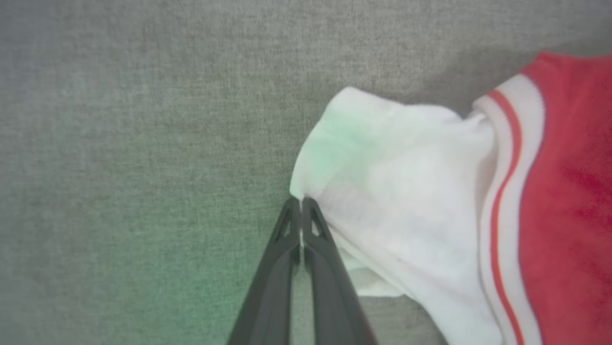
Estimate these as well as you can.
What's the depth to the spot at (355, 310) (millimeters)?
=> Somewhere near 54 millimeters.
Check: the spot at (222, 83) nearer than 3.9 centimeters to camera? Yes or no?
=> No
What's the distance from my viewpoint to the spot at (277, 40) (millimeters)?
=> Roughly 94 millimeters.
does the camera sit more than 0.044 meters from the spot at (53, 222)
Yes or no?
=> Yes
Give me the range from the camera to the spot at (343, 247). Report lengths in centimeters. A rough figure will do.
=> About 9 centimeters.
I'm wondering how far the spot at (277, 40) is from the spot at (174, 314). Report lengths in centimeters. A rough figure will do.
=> 12 centimeters
